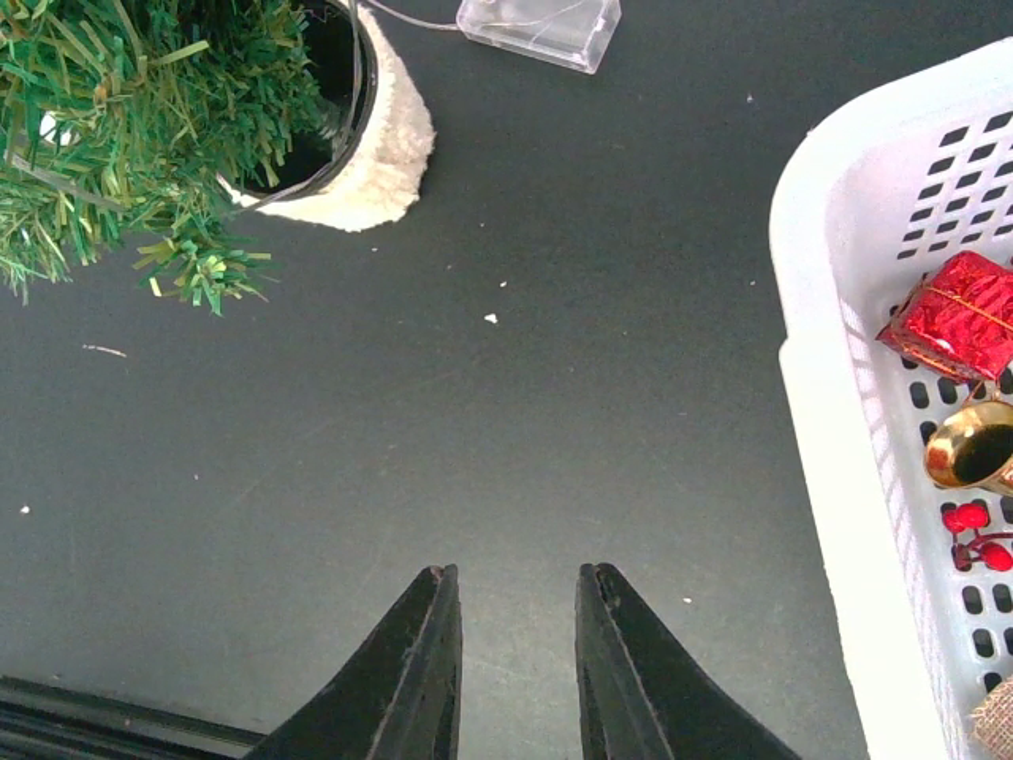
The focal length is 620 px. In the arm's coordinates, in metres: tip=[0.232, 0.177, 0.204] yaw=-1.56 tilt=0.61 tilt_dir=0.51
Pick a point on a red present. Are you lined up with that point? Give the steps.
Red present: pixel (952, 325)
Where the gripper would land if lowered straight down: (656, 486)
Error right in the image ≈ 0.105 m
Error up in the image ≈ 0.060 m
Image right, in the arm's axes = (cos(yaw), sin(yaw)) = (cos(-1.56), sin(-1.56)) = (0.011, -1.000)
Image up, in the arm's axes = (-sin(yaw), cos(yaw)) = (1.000, 0.011)
Move = error right × image right + error up × image up = 0.105 × (0.011, -1.000) + 0.060 × (1.000, 0.011) = (0.061, -0.104) m
Goal = tip + move = (0.232, 0.177) + (0.061, -0.104) = (0.293, 0.073) m
Distance to move = √(0.061² + (-0.104)²) = 0.121 m
Lined up (within 0.02 m)? 0.121 ≥ 0.02, so no
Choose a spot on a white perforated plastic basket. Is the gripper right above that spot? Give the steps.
White perforated plastic basket: pixel (898, 186)
Where the gripper would land if lowered straight down: (656, 486)
Error right in the image ≈ 0.083 m
Error up in the image ≈ 0.098 m
Image right, in the arm's axes = (cos(yaw), sin(yaw)) = (cos(-1.56), sin(-1.56)) = (0.011, -1.000)
Image up, in the arm's axes = (-sin(yaw), cos(yaw)) = (1.000, 0.011)
Move = error right × image right + error up × image up = 0.083 × (0.011, -1.000) + 0.098 × (1.000, 0.011) = (0.099, -0.082) m
Goal = tip + move = (0.232, 0.177) + (0.099, -0.082) = (0.331, 0.095) m
Distance to move = √(0.099² + (-0.082)²) = 0.129 m
Lined up (within 0.02 m)? 0.129 ≥ 0.02, so no
